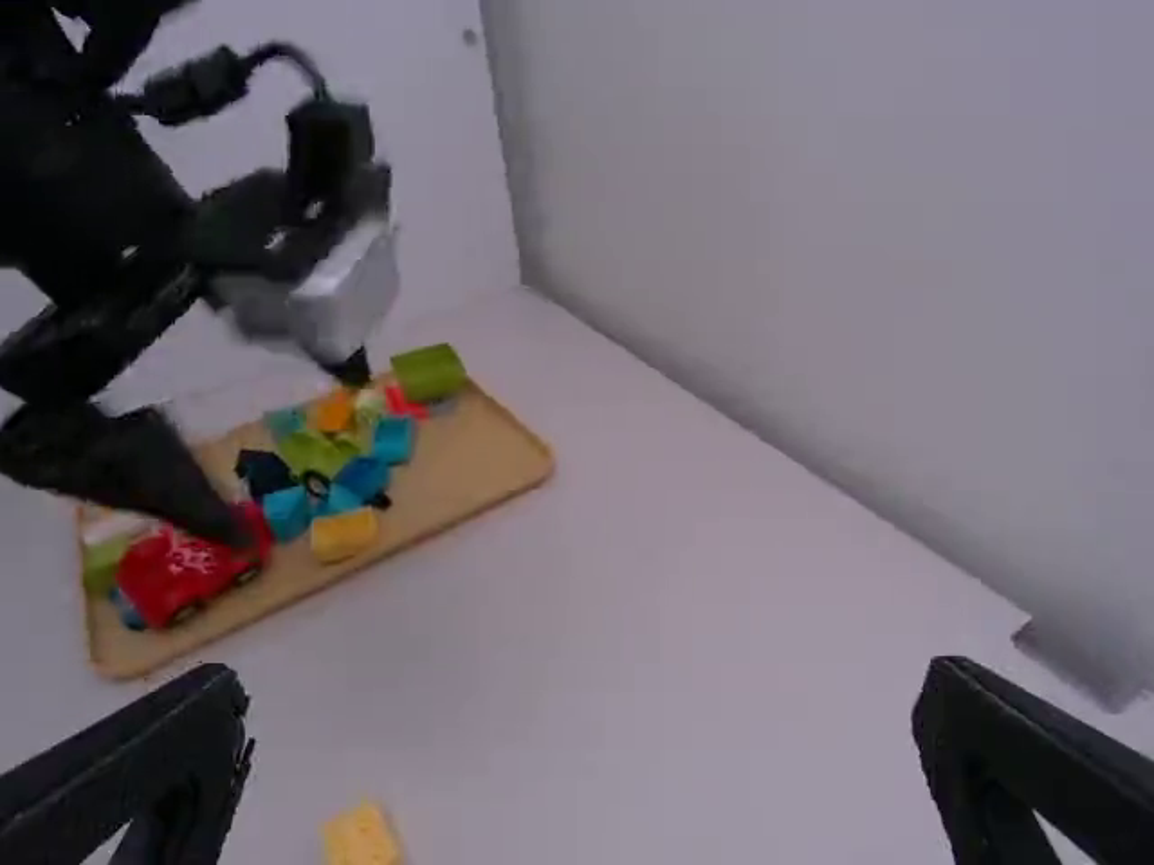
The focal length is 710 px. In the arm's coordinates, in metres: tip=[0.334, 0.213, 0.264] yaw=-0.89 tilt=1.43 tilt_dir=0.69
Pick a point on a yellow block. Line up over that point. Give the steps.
Yellow block: pixel (357, 837)
Going straight down, the gripper lands: below the picture
Gap right in the picture ~ -0.148 m
Gap up in the picture ~ 0.134 m
Picture right, in the arm's axes = (cos(yaw), sin(yaw)) = (cos(-0.89), sin(-0.89)) = (0.629, -0.777)
Picture up, in the arm's axes = (-sin(yaw), cos(yaw)) = (0.777, 0.629)
Move = gap right * picture right + gap up * picture up = -0.148 * (0.629, -0.777) + 0.134 * (0.777, 0.629) = (0.011, 0.199) m
Target = tip + move = (0.334, 0.213) + (0.011, 0.199) = (0.345, 0.412) m
Length of the move = sqrt(0.011**2 + 0.199**2) = 0.199 m
Lined up before the move (within 0.02 m)? 0.199 >= 0.02, so no
